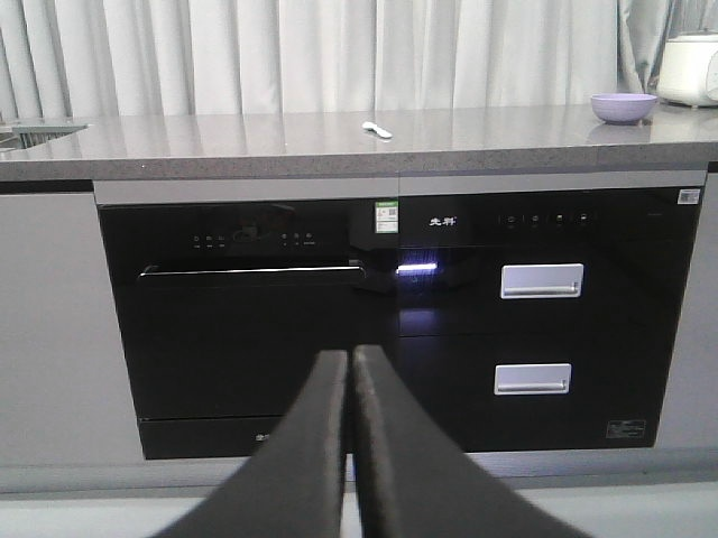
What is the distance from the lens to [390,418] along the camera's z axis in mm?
83

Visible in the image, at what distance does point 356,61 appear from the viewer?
1.566 m

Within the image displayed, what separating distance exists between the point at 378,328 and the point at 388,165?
0.343 metres

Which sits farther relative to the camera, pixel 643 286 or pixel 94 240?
pixel 643 286

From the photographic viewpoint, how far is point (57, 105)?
1632mm

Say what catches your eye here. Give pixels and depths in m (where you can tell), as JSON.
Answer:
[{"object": "bowl", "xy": [625, 107], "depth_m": 1.182}, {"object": "spoon", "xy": [378, 128]}]

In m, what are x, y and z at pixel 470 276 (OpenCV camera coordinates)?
(0.254, 0.060, 1.130)

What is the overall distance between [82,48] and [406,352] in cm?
122.6

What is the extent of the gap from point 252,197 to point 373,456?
0.963 meters

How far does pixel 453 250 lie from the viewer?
1110mm

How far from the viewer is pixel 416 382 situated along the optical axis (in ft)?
3.878

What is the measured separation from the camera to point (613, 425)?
4.144 feet

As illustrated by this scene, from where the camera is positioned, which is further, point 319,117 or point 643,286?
point 319,117

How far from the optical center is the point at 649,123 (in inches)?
48.15

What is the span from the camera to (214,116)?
158.8cm

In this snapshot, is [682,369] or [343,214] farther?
[682,369]

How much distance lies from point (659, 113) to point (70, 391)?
1.491m

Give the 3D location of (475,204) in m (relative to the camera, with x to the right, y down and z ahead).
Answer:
(0.250, -0.081, 1.075)
